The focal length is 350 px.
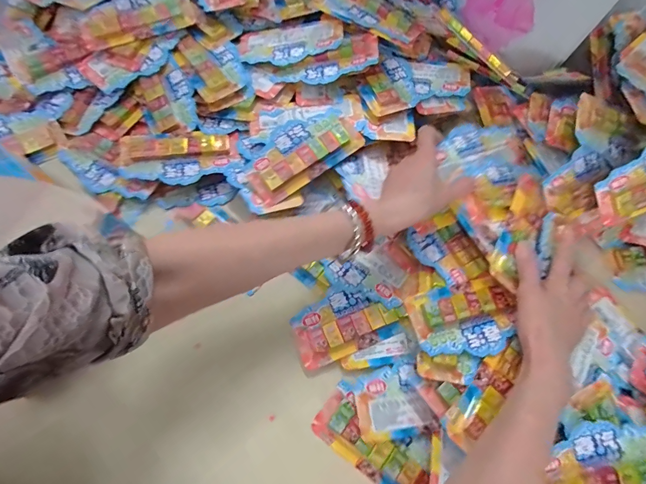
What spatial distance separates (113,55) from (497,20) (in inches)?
20.35

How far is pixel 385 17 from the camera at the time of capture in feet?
1.56

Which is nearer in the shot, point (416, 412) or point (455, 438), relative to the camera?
point (455, 438)

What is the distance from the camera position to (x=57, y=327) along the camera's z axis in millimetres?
197

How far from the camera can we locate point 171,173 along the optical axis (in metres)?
0.43

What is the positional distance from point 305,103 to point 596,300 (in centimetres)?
44.0

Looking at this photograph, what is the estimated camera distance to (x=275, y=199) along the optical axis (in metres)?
0.42

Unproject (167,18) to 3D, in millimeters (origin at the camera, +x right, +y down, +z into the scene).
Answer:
(-213, -306, 477)

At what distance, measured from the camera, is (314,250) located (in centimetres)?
32.3

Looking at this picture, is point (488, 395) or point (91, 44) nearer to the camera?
point (488, 395)

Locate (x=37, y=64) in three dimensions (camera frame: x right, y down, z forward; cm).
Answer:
(-38.8, -24.1, 47.3)

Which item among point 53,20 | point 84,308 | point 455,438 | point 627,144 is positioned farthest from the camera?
point 53,20

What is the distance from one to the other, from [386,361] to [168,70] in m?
0.47

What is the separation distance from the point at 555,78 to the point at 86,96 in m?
0.62

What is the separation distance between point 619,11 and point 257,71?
0.50 m

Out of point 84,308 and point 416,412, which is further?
point 416,412

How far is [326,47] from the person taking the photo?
459 millimetres

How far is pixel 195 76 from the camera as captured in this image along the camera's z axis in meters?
0.47

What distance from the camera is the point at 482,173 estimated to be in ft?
1.36

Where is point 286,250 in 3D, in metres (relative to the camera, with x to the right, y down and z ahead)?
(-0.033, 0.007, 0.312)

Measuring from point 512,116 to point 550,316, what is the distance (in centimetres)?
28.4

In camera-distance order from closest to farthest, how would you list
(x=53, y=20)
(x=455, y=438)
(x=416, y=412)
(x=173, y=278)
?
(x=173, y=278) → (x=455, y=438) → (x=416, y=412) → (x=53, y=20)

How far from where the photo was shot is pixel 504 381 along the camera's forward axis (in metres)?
0.35
